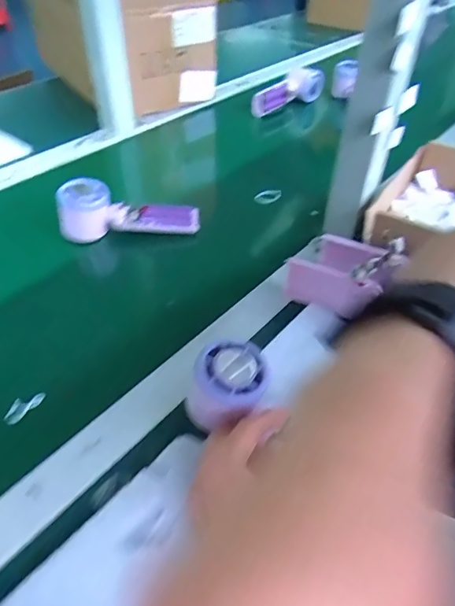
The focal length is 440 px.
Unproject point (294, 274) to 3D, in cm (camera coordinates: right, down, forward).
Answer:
(7.0, -3.0, 45.6)

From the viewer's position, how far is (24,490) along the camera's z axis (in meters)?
0.32

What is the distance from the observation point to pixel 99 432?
356 millimetres

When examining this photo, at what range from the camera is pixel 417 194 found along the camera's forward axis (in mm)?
583

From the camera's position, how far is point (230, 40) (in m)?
1.36

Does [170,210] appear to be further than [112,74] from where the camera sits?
No

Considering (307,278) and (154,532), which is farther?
(307,278)

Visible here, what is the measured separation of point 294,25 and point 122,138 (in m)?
0.91

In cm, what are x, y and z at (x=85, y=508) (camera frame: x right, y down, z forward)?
(-10.1, 14.6, 31.3)

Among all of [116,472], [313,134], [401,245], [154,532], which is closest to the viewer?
[154,532]

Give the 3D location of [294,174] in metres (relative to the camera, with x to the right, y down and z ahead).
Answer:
(0.228, -0.440, 1.503)

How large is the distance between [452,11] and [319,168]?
99.3 centimetres

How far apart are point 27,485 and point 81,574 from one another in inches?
3.20

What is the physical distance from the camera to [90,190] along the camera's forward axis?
53.0cm

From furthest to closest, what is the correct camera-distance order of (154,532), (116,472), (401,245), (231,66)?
(231,66) → (401,245) → (116,472) → (154,532)

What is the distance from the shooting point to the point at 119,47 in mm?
657

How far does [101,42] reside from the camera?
64.8 cm

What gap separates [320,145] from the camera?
1314mm

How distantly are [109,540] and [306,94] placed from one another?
2.731ft

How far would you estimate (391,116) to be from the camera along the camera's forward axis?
1.448 ft

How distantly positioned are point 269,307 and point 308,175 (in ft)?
3.68

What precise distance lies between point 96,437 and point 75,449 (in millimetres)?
18
